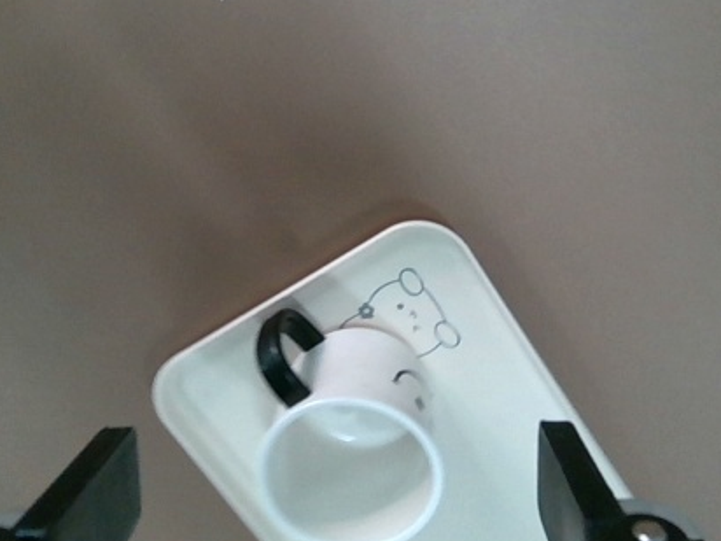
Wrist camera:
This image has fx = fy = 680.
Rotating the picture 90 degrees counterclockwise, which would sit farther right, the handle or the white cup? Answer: the white cup
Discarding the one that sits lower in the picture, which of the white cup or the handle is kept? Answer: the handle
